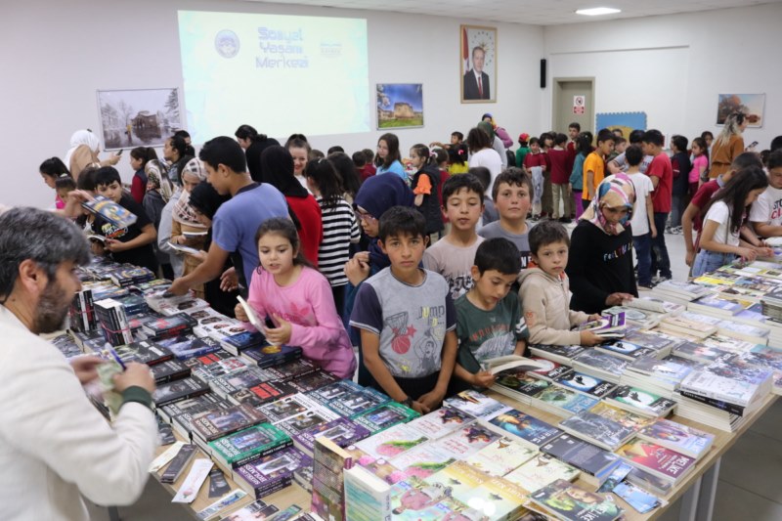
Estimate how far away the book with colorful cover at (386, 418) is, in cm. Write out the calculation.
Opposite edges: (352, 420), (420, 414)
Real size: about 24.2 cm
Apparent size = sqrt((420 - 352)^2 + (420 - 414)^2) = 68 px
Focal length: about 570 px
Depth = focal length * real size / apparent size = 570 * 24.2 / 68 = 202.9 cm
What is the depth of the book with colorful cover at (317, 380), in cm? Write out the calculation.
Opposite edges: (294, 391), (337, 377)
Real size: about 18.6 cm
Apparent size = sqrt((337 - 294)^2 + (391 - 377)^2) = 45 px
Depth = focal length * real size / apparent size = 570 * 18.6 / 45 = 235.6 cm
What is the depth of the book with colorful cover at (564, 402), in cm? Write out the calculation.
Opposite edges: (530, 403), (598, 400)
Real size: about 25.5 cm
Apparent size = sqrt((598 - 530)^2 + (403 - 400)^2) = 68 px
Depth = focal length * real size / apparent size = 570 * 25.5 / 68 = 213.8 cm
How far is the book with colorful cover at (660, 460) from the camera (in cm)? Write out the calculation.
Opposite edges: (622, 446), (688, 472)
Real size: about 22.4 cm
Apparent size = sqrt((688 - 622)^2 + (472 - 446)^2) = 71 px
Depth = focal length * real size / apparent size = 570 * 22.4 / 71 = 179.8 cm
